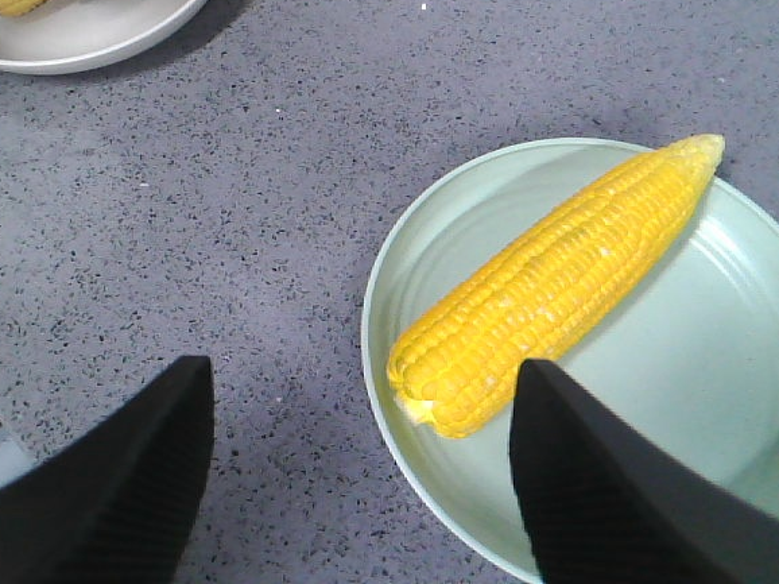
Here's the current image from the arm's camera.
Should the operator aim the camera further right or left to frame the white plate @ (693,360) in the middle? right
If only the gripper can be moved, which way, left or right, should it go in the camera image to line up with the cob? right
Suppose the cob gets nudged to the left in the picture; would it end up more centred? yes
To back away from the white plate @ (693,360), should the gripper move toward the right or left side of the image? left
